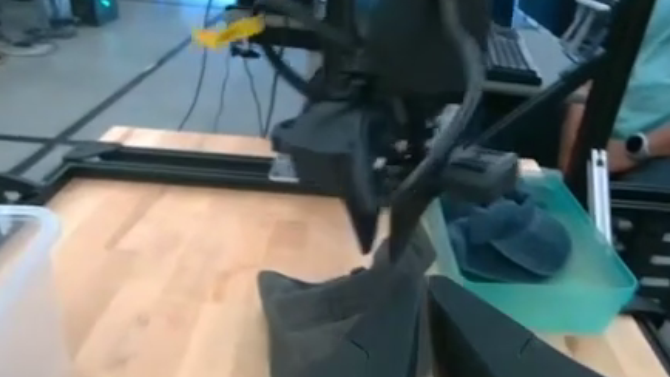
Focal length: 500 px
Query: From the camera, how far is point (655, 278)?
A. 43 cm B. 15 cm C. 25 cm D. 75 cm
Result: D
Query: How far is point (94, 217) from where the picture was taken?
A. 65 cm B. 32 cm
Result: A
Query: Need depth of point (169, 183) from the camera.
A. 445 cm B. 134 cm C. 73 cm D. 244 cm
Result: C
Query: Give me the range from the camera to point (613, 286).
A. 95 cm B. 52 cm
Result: B
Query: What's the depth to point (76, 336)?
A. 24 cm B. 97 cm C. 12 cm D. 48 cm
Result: D
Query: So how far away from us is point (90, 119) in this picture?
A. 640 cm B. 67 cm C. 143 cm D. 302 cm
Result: D
